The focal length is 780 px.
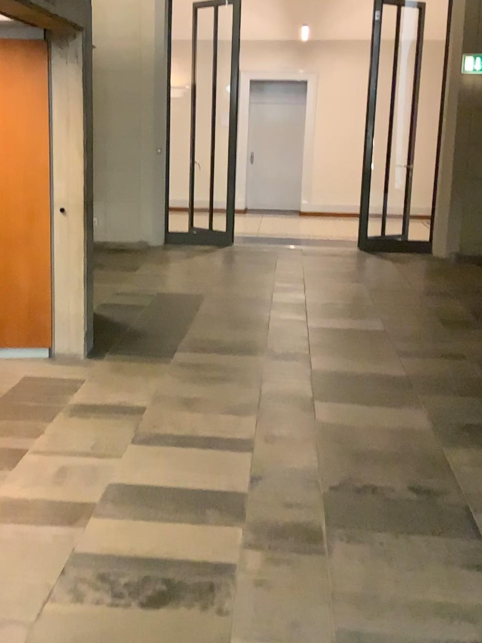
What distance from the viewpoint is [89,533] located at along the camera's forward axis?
3.00m

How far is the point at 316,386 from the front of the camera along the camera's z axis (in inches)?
185

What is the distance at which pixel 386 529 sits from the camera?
3.13 m

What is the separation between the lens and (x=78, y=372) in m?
4.85

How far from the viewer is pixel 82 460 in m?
3.62

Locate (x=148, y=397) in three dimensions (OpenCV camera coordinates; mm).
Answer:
(-526, 430, 4440)

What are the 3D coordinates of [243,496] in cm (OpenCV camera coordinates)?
(1, 73, 334)

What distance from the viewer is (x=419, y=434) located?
13.4 feet

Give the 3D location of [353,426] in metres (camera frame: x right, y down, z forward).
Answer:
(0.58, 0.54, 4.14)

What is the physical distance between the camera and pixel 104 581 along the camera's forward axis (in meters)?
2.69

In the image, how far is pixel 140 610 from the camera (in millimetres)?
2549

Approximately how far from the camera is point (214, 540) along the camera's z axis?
2.99 meters

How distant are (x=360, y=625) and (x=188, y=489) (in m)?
1.05
